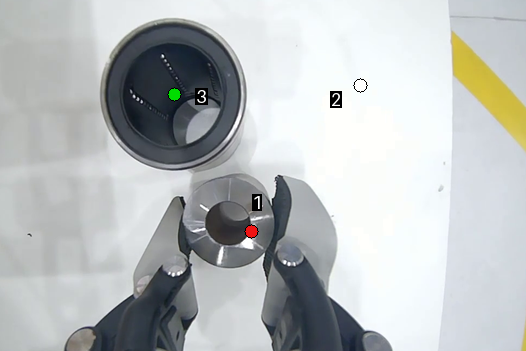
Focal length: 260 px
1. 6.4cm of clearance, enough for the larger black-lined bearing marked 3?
yes
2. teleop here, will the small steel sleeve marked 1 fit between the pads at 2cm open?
no
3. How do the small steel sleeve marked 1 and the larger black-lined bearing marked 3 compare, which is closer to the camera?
the small steel sleeve
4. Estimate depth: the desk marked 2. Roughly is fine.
15cm
